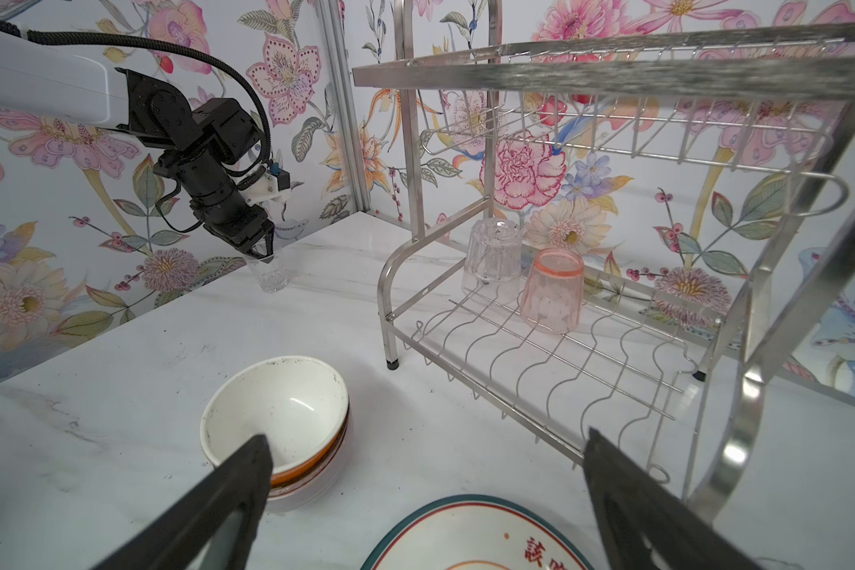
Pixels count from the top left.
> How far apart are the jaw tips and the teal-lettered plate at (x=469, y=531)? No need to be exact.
Estimated at 23 cm.
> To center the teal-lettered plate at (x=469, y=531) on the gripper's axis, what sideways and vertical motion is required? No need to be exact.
You'd move 4 cm right and 21 cm down.
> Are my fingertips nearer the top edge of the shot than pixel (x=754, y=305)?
No.
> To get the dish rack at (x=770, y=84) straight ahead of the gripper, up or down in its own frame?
It's up.
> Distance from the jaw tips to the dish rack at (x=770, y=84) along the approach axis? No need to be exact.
Approx. 6 cm.
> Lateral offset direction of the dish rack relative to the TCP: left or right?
Right, that's it.
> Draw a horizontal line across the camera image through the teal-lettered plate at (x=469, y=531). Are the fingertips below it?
No.
